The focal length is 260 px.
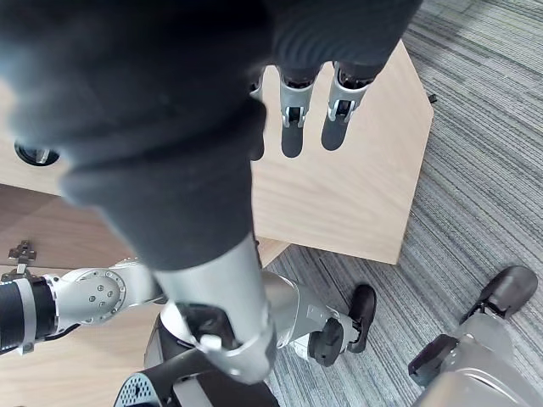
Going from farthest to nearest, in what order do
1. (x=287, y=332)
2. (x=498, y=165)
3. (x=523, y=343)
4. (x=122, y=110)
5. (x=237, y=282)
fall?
(x=498, y=165) → (x=523, y=343) → (x=287, y=332) → (x=237, y=282) → (x=122, y=110)

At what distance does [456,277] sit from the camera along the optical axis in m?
0.628

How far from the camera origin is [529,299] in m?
0.533

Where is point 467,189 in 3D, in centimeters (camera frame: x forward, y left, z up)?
(64.7, -51.5, 6.0)

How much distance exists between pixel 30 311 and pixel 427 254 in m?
0.791

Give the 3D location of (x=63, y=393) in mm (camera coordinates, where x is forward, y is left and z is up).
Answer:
(522, 410, -371)

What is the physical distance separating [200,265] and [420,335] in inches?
29.74

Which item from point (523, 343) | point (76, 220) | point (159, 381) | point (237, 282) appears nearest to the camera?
point (237, 282)

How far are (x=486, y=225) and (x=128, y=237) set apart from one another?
782mm

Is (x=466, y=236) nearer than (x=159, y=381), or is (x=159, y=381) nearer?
(x=159, y=381)

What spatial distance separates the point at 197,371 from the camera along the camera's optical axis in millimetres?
214

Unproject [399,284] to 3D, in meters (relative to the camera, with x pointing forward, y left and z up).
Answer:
(0.709, -0.374, -0.196)

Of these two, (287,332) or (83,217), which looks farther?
(83,217)

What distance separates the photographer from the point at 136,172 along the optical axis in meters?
0.050

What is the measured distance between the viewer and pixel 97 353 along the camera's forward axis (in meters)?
0.598

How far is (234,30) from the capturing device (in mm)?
42

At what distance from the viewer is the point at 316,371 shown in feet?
2.698

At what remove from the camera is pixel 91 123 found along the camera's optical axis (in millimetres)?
42

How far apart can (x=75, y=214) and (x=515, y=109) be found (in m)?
1.178

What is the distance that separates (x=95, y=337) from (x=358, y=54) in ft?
2.521

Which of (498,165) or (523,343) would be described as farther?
(498,165)

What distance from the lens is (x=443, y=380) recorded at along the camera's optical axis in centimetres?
24.6

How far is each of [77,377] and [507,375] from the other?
0.736 m
